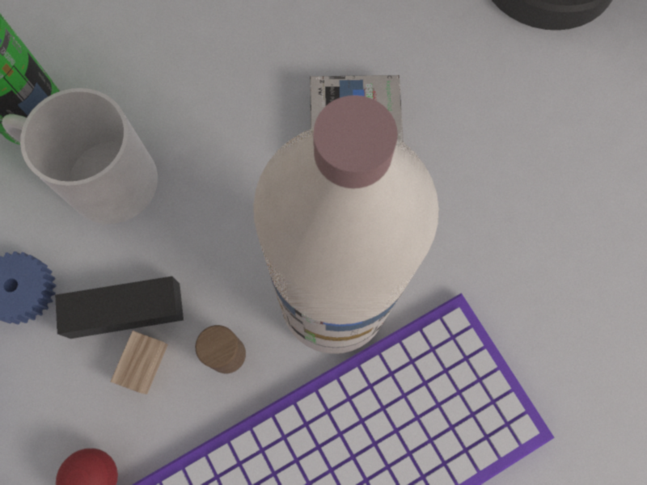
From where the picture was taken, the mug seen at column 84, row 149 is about 55.1 cm away.
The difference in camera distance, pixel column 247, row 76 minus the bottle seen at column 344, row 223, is 32.7 cm.
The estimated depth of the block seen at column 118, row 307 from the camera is 49.2 cm.
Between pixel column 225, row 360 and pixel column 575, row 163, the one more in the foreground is pixel column 225, row 360.
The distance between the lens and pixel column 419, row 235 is 28.2 cm.
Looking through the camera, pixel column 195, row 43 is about 59.0 cm away.
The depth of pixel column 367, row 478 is 47.1 cm.
